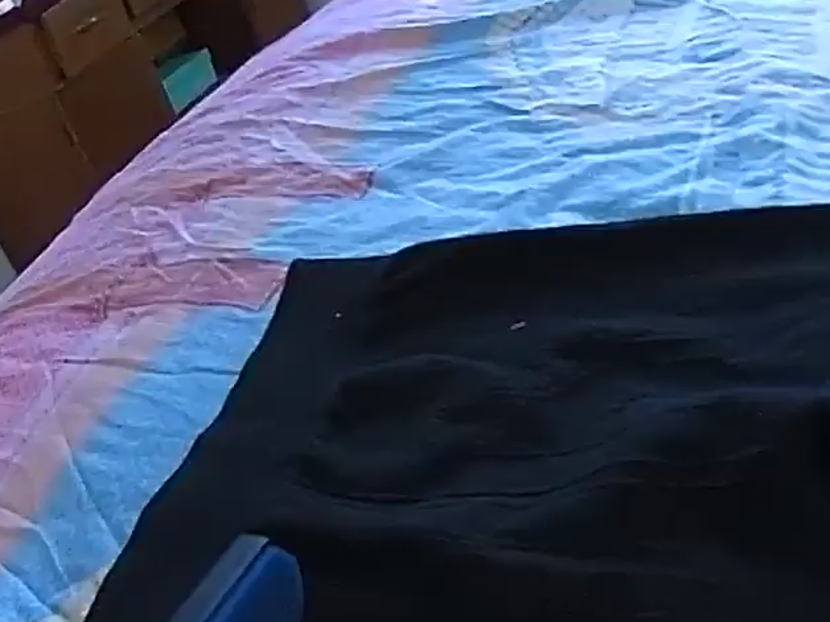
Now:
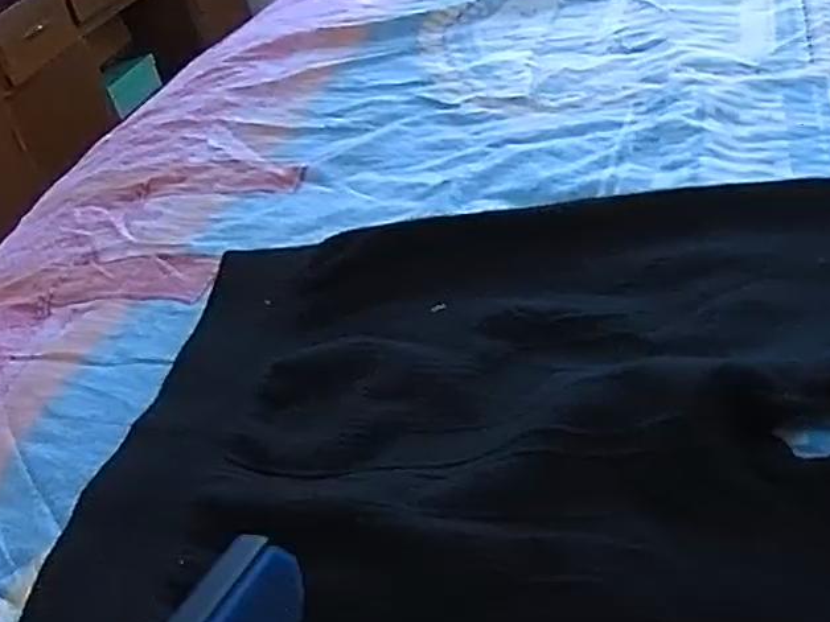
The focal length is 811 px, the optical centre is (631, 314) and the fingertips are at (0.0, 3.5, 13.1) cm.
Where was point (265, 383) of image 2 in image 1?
[334, 400]
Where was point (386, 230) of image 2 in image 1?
[461, 242]
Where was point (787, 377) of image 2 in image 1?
out of view
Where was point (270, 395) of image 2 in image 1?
[339, 414]
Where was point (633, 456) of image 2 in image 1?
[721, 489]
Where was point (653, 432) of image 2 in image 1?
[742, 464]
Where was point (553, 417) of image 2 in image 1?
[640, 449]
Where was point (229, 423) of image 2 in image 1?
[296, 442]
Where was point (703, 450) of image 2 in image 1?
[787, 483]
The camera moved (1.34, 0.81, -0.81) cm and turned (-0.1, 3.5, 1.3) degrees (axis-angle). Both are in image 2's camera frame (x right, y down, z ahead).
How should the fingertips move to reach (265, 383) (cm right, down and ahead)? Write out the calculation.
Match in image 1: (334, 400)
Lens distortion: noticeable, but triangulation still works here
Corrected for the turn = (334, 400) rotated by (0.1, -3.5, -1.3) degrees = (279, 408)
Parallax in y = 408 - 383 = 25 px
Pixels from centre = 408 - 314 = 94 px
Depth = (focal length * move down - pixels from centre * move ahead) / parallax = (811 * 0.81 - 94 * (-0.81)) / 25 = (656.91 - (-76.14)) / 25 = 733.05 / 25 = 29.3 cm
Right of the camera ~ -14.3 cm
Down from the camera ~ 2.7 cm
From the fingertips = (right, down, depth) - fingertips = (-14.3, 2.7, 29.3) - (0.0, 3.5, 13.1) = (-14.3, -0.8, 16.2) cm
Between the fingers? no
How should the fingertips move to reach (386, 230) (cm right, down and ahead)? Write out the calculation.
Match in image 1: (461, 242)
Lens distortion: too large to triangulate
Estimated depth ~ 35.9 cm
Right of the camera ~ -11.2 cm
Down from the camera ~ -3.9 cm
From the fingertips = (right, down, depth) - fingertips = (-11.2, -3.9, 35.9) - (0.0, 3.5, 13.1) = (-11.2, -7.4, 22.8) cm
Between the fingers? no
